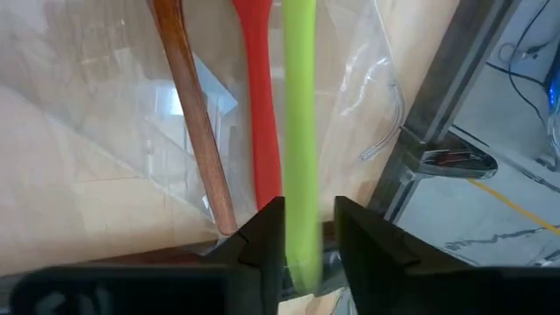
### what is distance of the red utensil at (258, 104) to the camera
14.2 cm.

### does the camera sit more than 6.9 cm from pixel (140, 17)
Yes.

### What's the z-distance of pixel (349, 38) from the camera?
14.4 cm.

